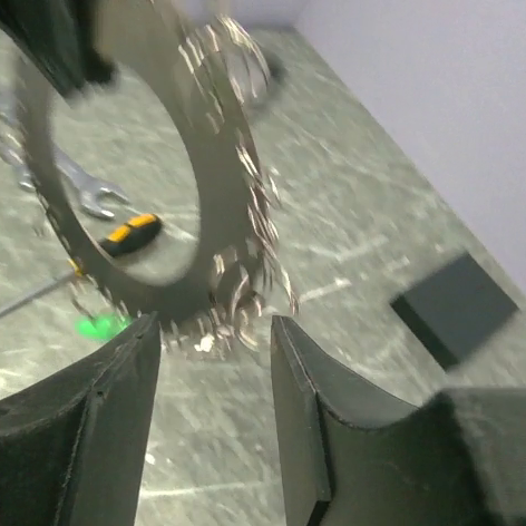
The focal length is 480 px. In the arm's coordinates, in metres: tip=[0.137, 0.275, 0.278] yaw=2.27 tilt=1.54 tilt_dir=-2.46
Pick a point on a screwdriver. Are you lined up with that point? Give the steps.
Screwdriver: pixel (136, 234)
Going straight down, the gripper lands at: (113, 507)
Error right in the picture ≈ -0.018 m (measured in the arm's xy plane; from this camera angle, the point appears right of the landing spot)
Error up in the picture ≈ 0.236 m
Picture right, in the arm's axes = (cos(yaw), sin(yaw)) = (cos(2.27), sin(2.27)) = (-0.644, 0.765)
Picture up, in the arm's axes = (-sin(yaw), cos(yaw)) = (-0.765, -0.644)
Move = error right × picture right + error up × picture up = -0.018 × (-0.644, 0.765) + 0.236 × (-0.765, -0.644) = (-0.169, -0.166) m
Target = tip + move = (0.137, 0.275) + (-0.169, -0.166) = (-0.032, 0.109) m
Length of the move = √((-0.169)² + (-0.166)²) = 0.237 m
Lined up (within 0.02 m)? 0.237 ≥ 0.02, so no
